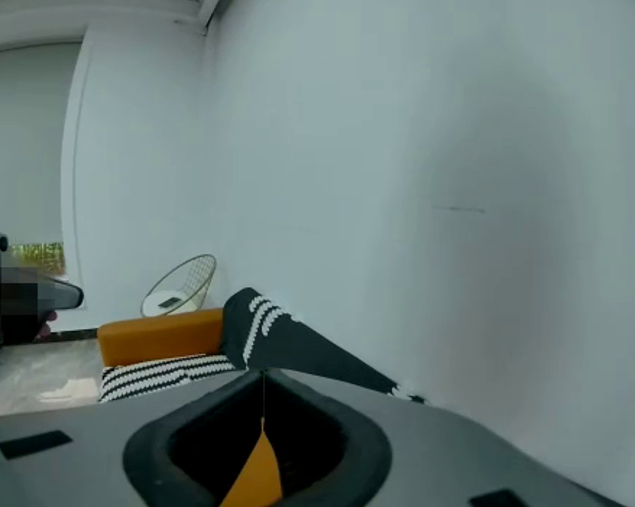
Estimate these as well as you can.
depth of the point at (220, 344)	36.1 inches
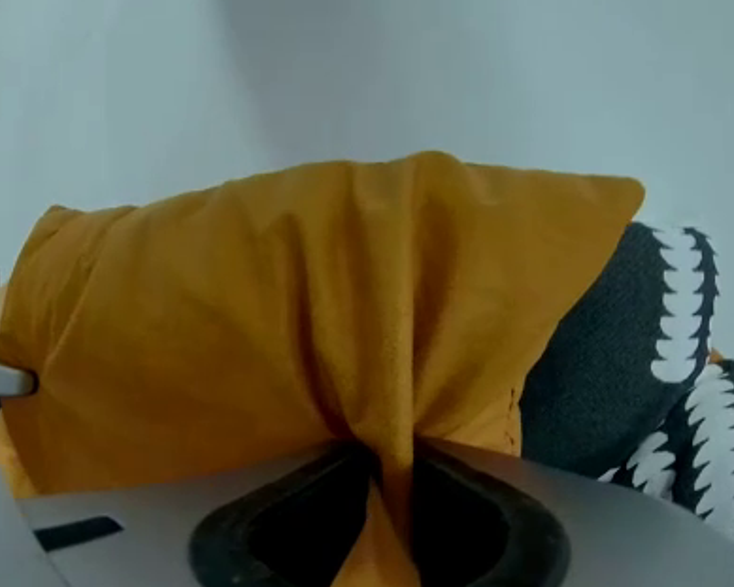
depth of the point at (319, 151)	10.3 inches
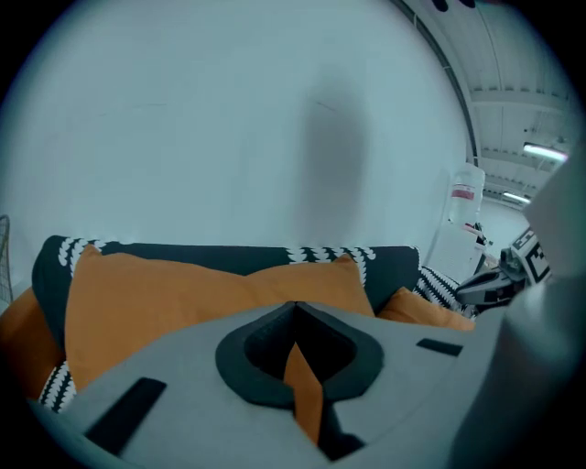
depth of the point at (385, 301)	17.5 inches
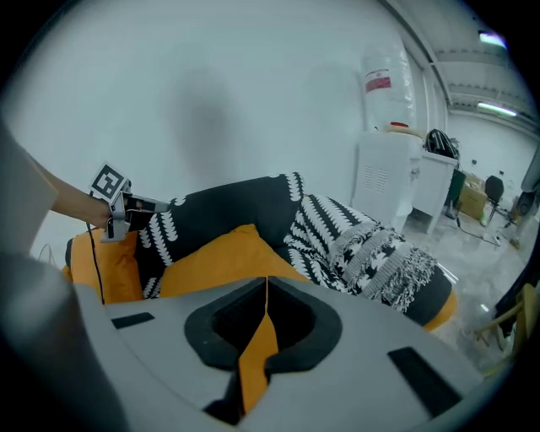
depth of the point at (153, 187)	16.4 inches
